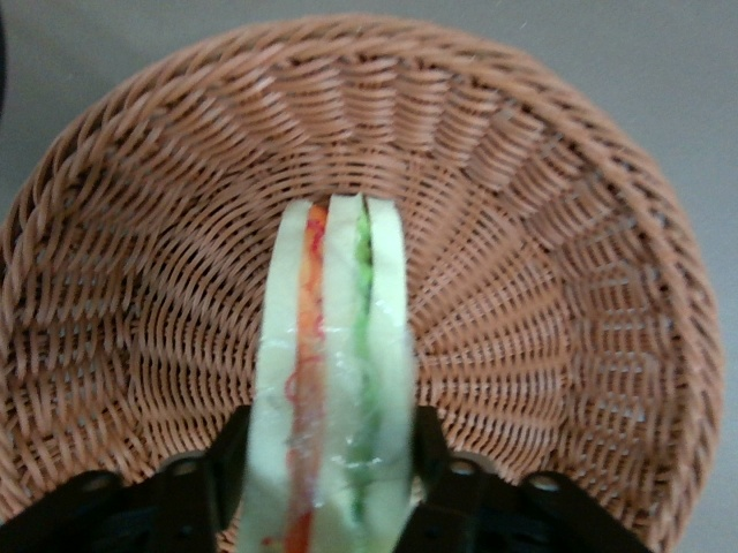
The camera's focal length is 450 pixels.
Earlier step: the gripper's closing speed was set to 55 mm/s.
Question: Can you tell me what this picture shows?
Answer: A robot gripper with black fingers holds a wrapped sandwich over a round woven basket on a grey surface.

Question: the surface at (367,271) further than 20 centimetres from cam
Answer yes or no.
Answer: no

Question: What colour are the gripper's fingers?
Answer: Black

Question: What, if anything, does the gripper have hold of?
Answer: A wrapped sandwich

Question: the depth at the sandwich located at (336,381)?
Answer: ~14.4 centimetres

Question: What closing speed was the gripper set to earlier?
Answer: It was set to 55 mm/s.

